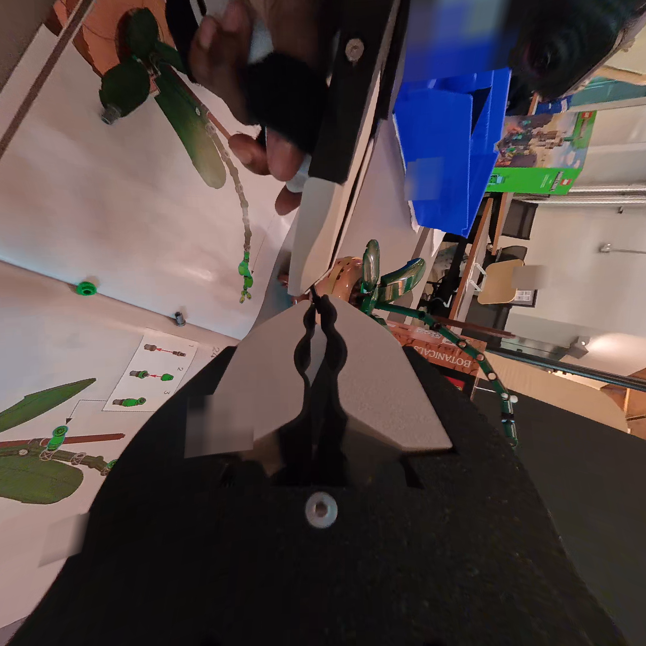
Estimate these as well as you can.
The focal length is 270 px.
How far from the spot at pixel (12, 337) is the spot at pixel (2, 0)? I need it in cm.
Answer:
About 13.2 cm
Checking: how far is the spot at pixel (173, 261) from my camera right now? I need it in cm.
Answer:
About 17.7 cm
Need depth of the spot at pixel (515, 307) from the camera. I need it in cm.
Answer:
About 424.6 cm
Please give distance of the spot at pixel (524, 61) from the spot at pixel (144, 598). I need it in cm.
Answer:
About 21.2 cm
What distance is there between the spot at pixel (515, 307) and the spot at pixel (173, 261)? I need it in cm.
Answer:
About 512.9 cm
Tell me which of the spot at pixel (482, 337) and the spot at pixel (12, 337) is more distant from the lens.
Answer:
The spot at pixel (482, 337)
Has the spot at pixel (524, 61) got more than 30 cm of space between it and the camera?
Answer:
Nope
